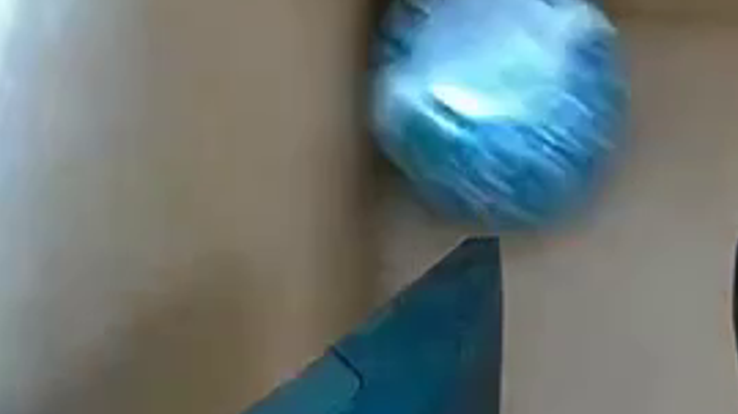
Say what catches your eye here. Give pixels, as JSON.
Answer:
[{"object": "small shiny blue ball", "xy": [497, 91]}]

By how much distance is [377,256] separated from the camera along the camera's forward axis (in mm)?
240

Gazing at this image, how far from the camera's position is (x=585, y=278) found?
22.8 cm

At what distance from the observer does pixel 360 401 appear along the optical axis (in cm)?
6.8

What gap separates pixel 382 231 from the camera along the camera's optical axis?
9.48 inches

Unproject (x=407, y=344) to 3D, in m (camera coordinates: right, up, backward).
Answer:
(0.004, -0.011, -0.077)

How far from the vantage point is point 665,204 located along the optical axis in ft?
0.754

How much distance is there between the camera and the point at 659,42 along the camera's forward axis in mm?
243

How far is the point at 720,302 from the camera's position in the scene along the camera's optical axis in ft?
0.725

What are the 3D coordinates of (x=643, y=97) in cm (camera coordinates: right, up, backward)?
(7.7, 3.1, -23.8)

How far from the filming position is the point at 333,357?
7.5cm
